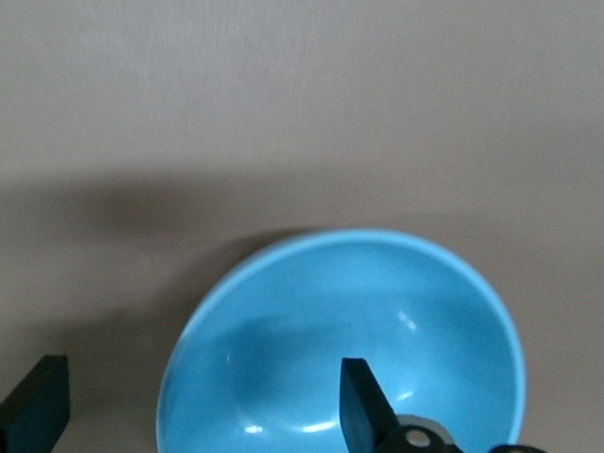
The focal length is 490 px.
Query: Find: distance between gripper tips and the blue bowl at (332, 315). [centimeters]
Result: about 6.7 cm
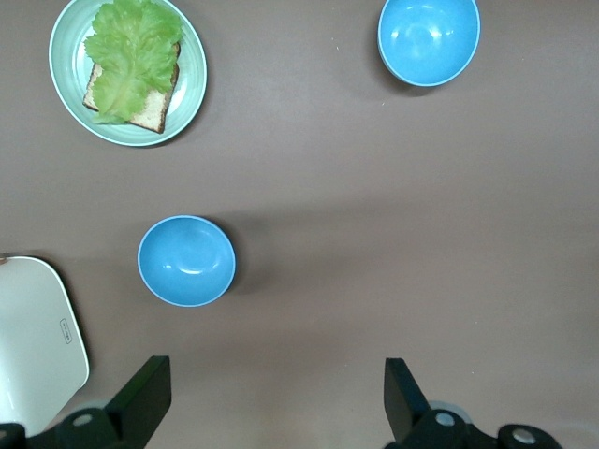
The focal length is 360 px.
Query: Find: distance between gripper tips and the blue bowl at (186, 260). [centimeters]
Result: about 41.3 cm
